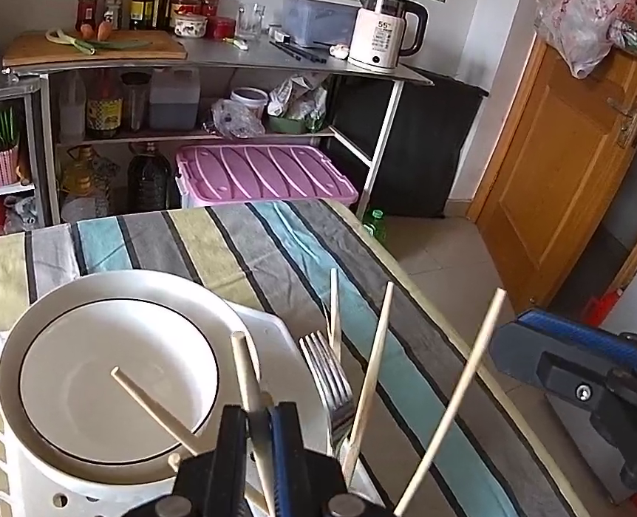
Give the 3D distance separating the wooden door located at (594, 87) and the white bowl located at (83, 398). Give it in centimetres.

That's roughly 173.0 cm.

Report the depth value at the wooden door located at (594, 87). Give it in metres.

Its depth is about 1.326 m.

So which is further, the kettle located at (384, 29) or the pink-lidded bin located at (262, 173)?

Farther: the pink-lidded bin

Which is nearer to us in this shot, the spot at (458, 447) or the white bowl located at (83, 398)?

The white bowl located at (83, 398) is nearer.

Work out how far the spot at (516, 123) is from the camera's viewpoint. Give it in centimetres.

186.9 cm.

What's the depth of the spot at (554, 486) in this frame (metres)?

About 0.319 m from the camera.

